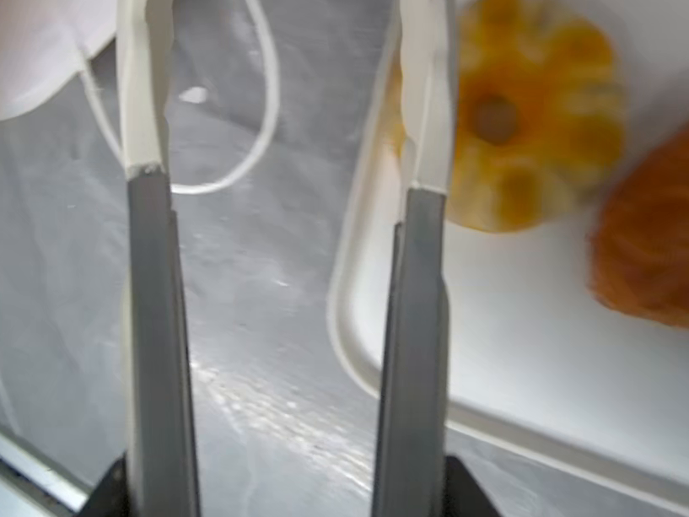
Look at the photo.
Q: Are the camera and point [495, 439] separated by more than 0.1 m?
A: Yes
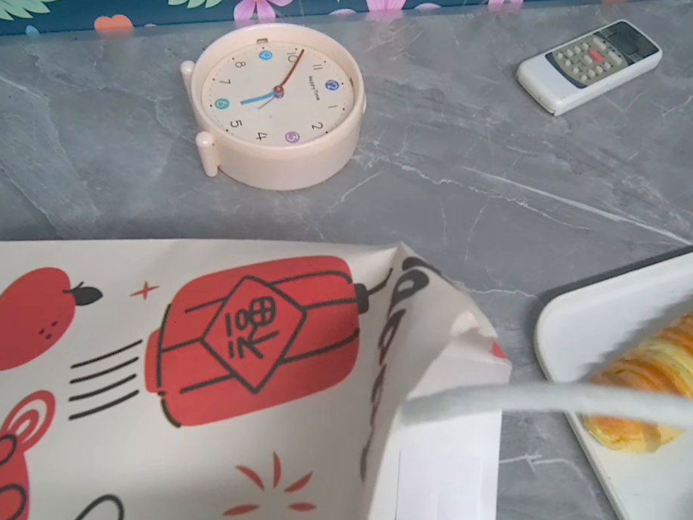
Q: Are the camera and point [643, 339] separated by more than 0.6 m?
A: No
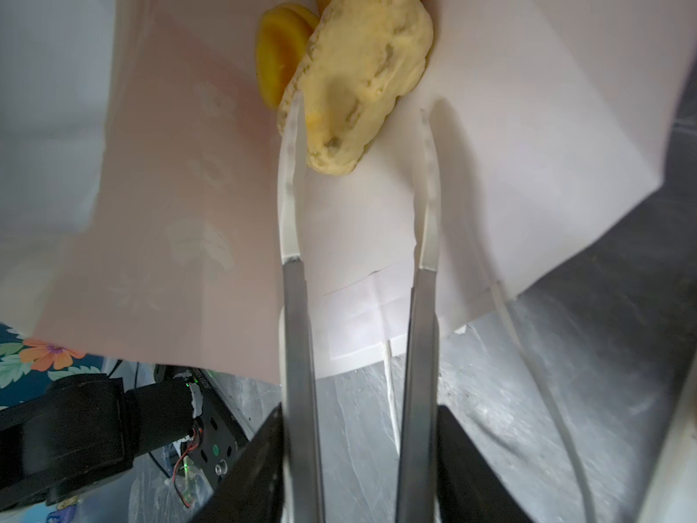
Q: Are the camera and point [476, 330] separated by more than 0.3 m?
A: No
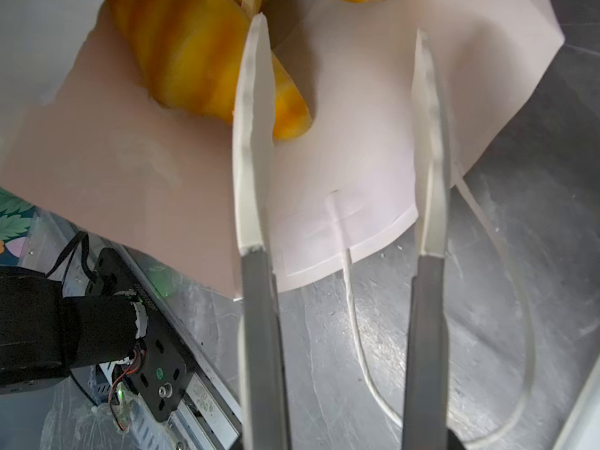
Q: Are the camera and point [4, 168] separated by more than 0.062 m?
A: Yes
